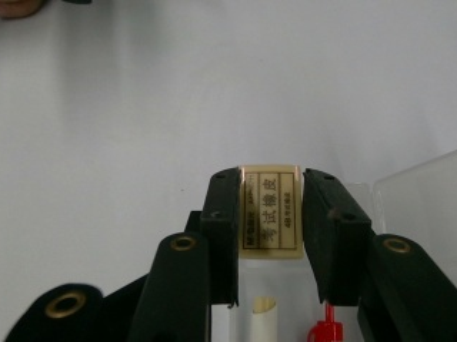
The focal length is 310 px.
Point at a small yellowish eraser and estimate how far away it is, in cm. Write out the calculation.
Position in the image: (269, 188)
Opposite edges: (271, 166), (271, 258)
Size in the image = 258 - 166 = 92 px
Physical size ≈ 2.6 cm
Distance = focal length · physical size / size in the image = 310 · 2.6 / 92 = 8.8 cm
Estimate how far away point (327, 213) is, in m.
0.07
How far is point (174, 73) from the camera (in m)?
0.21
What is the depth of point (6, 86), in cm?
20.5
